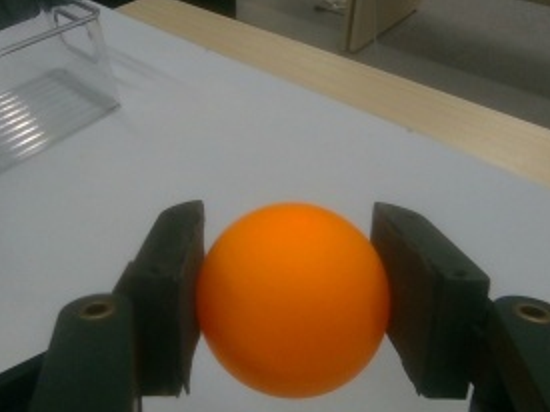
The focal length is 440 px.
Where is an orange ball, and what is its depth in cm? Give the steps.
Position in the image: (293, 285)
Opposite edges: (293, 205), (293, 397)
Size in the image = 397 - 205 = 192 px
Actual size ≈ 3.5 cm
Depth = focal length × actual size / size in the image = 440 × 3.5 / 192 = 8.0 cm
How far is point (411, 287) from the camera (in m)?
0.077
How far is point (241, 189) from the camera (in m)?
0.271
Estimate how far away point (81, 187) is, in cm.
27.6
